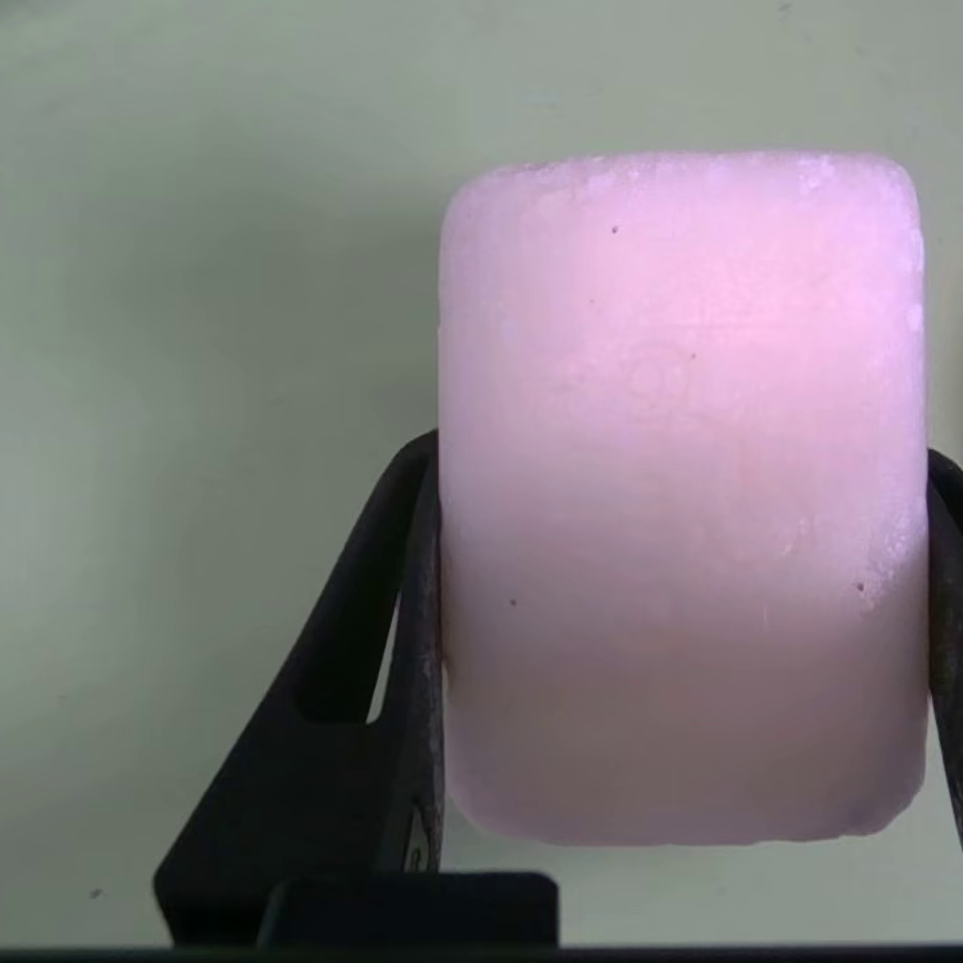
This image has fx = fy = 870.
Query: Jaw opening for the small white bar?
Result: Approx. 6.2 centimeters.
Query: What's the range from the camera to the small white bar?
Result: Approx. 10.6 centimeters.
